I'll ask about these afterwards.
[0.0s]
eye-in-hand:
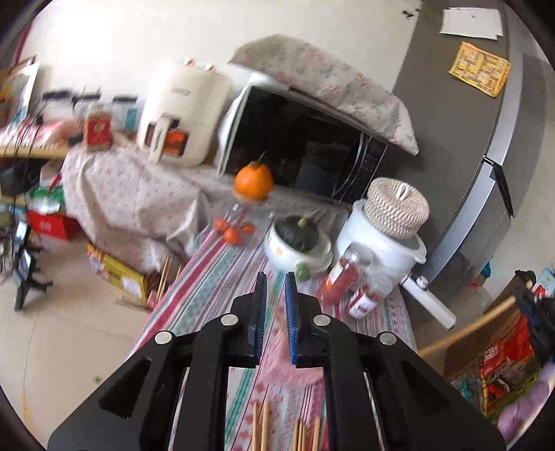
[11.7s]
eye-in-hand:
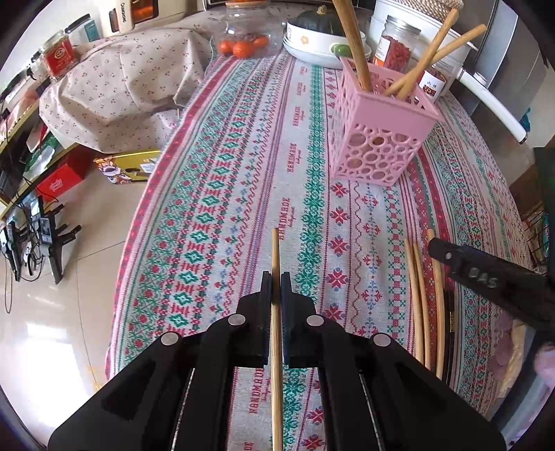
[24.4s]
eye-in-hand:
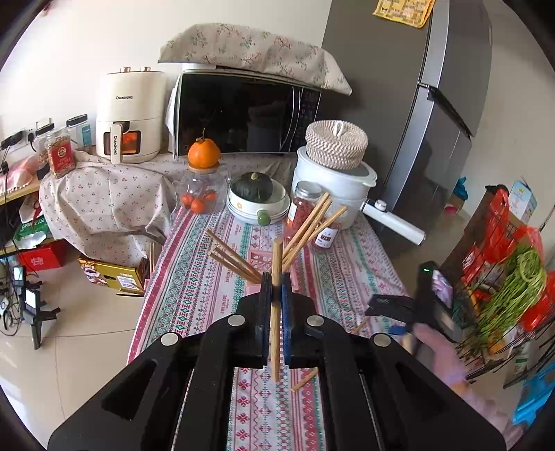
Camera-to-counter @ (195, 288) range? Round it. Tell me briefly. Close to 0.38 m.
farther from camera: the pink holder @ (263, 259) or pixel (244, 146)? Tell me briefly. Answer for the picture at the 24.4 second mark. Pixel (244, 146) is deeper.
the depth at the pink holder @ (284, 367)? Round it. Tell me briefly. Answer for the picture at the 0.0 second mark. Looks like 0.23 m.
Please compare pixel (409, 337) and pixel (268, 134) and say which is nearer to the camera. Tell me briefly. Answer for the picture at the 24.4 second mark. Looks like pixel (409, 337).
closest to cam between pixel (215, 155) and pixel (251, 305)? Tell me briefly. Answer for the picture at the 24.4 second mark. Pixel (251, 305), I think.
